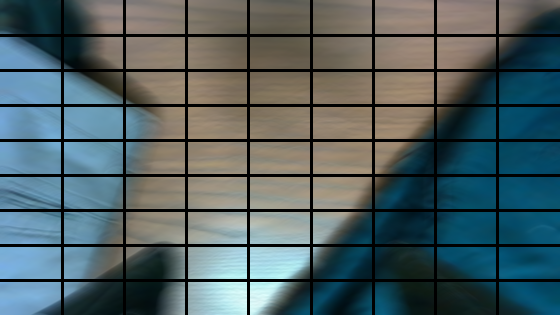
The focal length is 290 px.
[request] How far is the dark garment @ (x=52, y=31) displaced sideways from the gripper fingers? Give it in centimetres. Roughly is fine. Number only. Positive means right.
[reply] -18
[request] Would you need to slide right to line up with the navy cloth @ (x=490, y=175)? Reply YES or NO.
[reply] YES
